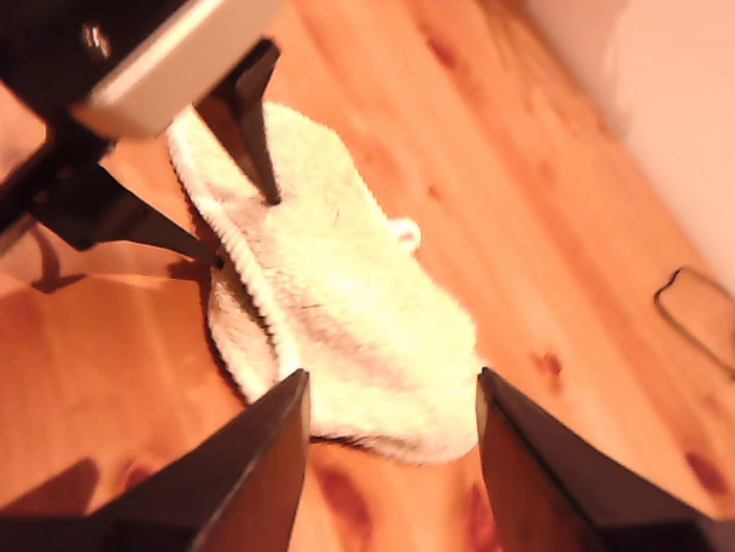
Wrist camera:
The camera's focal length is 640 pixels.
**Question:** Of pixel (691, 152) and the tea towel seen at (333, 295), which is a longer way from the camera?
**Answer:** pixel (691, 152)

